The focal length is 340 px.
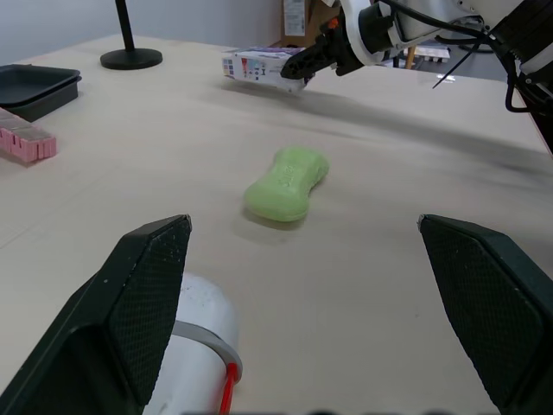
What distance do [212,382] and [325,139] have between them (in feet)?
0.904

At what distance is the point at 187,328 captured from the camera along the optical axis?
14.4cm

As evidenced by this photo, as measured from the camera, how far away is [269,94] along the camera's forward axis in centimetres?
45.9

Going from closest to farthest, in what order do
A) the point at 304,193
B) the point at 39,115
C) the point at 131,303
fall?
the point at 131,303 < the point at 304,193 < the point at 39,115

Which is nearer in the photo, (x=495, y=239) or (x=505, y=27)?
(x=495, y=239)

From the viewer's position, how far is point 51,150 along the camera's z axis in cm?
32.6

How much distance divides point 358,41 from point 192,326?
0.339 metres

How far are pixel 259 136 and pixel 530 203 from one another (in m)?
0.257

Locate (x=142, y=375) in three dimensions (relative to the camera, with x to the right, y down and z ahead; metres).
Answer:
(-0.027, 0.034, 0.068)

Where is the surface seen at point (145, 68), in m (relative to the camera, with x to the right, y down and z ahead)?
(-0.222, -0.231, 0.561)

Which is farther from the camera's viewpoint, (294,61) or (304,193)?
(294,61)

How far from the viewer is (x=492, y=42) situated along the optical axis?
0.304 m

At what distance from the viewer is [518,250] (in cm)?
7.1

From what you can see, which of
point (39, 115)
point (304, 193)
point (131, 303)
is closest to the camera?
point (131, 303)

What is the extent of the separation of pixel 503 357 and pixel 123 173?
308mm

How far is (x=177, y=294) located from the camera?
0.293 ft

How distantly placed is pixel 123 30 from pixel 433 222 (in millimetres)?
640

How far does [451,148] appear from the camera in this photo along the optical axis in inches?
13.97

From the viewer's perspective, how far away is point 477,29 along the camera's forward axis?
0.314m

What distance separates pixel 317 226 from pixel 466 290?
6.86 inches

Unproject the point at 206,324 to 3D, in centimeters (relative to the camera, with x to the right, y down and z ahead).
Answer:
(-3.1, 5.1, 14.9)

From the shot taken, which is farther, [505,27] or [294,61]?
[294,61]

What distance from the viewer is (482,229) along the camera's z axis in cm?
8.0
